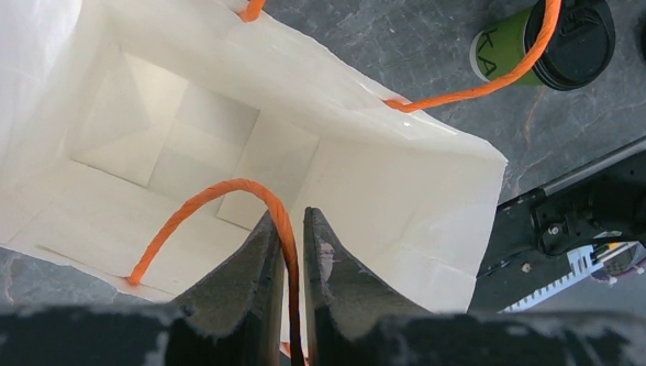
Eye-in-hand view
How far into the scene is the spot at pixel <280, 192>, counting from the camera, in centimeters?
46.6 cm
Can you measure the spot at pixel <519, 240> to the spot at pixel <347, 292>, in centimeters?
53.6 cm
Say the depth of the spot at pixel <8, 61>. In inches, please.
6.2 in
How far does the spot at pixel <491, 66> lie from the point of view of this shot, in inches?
19.4 in
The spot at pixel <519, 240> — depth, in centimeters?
56.9 cm
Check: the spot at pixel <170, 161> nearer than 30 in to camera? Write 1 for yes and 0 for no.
1
